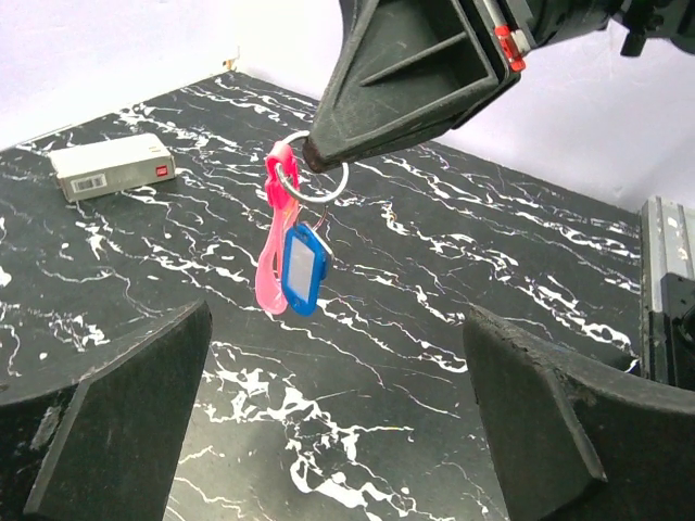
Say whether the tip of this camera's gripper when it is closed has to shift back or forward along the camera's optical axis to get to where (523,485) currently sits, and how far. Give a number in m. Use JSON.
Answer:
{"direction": "back", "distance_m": 0.049}

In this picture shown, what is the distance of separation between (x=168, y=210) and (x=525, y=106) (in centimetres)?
51.6

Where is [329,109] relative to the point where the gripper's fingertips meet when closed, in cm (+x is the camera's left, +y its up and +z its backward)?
(0.2, 7.9, -1.6)

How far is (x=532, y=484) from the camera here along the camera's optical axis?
0.315ft

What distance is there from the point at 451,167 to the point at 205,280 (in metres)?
0.388

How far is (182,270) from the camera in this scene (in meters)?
0.389

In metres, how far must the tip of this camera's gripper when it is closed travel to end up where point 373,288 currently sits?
0.257

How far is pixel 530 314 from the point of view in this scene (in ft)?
1.334

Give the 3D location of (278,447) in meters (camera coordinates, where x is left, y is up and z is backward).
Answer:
(0.040, -0.122, -0.281)

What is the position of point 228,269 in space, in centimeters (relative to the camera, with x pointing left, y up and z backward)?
(10.4, -0.6, -39.8)

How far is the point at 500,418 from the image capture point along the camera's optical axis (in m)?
0.115

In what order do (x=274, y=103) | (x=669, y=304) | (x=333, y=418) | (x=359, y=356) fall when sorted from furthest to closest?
(x=274, y=103) → (x=669, y=304) → (x=359, y=356) → (x=333, y=418)

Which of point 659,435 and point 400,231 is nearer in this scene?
point 659,435

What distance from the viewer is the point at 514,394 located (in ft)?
0.346

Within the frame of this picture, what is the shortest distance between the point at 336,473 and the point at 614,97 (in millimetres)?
591

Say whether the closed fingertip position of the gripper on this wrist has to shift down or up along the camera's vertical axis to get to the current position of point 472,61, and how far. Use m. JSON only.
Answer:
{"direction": "up", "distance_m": 0.102}

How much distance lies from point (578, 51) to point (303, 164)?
393mm

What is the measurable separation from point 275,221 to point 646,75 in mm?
593

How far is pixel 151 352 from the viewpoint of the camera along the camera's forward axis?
0.104m

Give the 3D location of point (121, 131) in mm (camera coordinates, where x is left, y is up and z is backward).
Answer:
(290, 175, -561)

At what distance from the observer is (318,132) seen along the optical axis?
0.163 meters

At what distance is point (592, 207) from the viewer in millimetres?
576

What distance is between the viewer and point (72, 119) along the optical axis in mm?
562

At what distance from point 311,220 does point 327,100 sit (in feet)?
0.999

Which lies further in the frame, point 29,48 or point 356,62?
point 29,48

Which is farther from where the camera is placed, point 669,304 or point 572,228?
point 572,228

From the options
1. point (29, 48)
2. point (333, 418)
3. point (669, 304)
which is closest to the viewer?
point (333, 418)
